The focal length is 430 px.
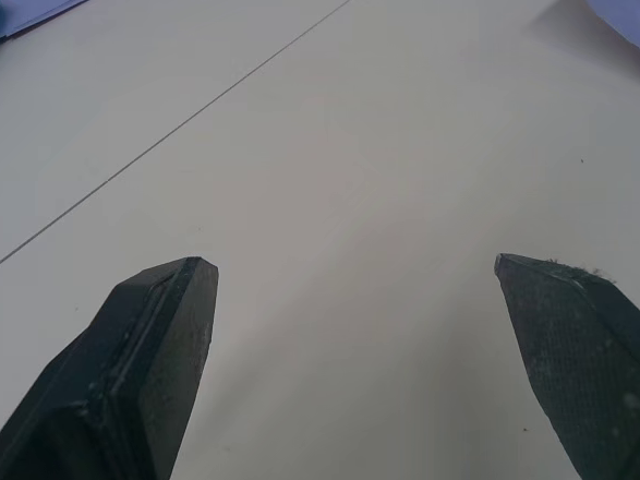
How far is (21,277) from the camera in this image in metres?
0.206

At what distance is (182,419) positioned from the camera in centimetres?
7.5

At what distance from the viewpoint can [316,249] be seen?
0.580 ft

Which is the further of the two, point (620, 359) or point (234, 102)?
point (234, 102)

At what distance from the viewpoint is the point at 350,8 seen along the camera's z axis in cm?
28.3

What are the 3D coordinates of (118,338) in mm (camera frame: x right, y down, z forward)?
(-29, 14, 61)

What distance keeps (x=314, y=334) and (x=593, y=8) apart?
198mm

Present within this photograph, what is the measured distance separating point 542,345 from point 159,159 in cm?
21.0

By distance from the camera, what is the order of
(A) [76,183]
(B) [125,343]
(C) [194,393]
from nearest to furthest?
(B) [125,343] < (C) [194,393] < (A) [76,183]

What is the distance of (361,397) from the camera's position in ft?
0.441

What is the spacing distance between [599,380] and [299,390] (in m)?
0.093

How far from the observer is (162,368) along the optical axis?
0.064 meters

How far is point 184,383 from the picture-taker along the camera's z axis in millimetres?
76

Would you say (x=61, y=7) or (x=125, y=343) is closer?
(x=125, y=343)

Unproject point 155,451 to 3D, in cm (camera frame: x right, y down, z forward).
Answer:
(-2.4, 3.1, 6.3)

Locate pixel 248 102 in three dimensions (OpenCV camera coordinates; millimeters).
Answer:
(-42, -80, 248)

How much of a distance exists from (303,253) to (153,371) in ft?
0.387

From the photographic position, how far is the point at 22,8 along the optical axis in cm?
36.1

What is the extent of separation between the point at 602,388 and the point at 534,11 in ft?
0.821

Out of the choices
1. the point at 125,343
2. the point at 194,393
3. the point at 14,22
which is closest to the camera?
the point at 125,343

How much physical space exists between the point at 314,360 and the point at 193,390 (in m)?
0.068

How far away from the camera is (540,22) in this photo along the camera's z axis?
0.238m

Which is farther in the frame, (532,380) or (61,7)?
(61,7)
